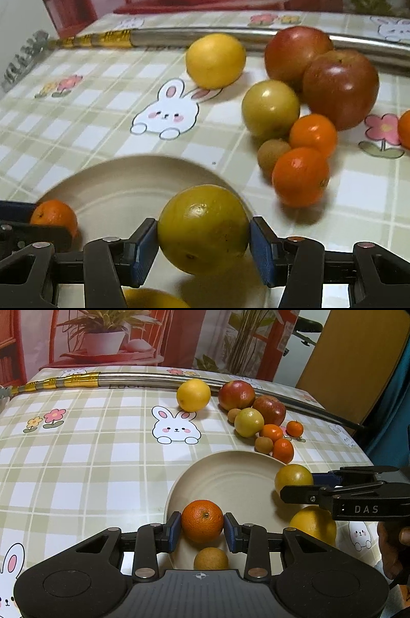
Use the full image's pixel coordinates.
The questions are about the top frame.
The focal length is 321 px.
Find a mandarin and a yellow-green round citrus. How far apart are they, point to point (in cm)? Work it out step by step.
Mandarin: at (54, 219), depth ~ 20.4 cm
Yellow-green round citrus: at (204, 229), depth ~ 12.5 cm
Gap across the image ~ 10.7 cm
Depth gap = 20.4 - 12.5 = 7.9 cm
Total distance = sqrt(gap across the image**2 + depth gap**2) = sqrt(10.7**2 + 7.9**2) = 13.3 cm
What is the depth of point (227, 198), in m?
0.135
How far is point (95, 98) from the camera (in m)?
0.383
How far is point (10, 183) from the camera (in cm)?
30.4
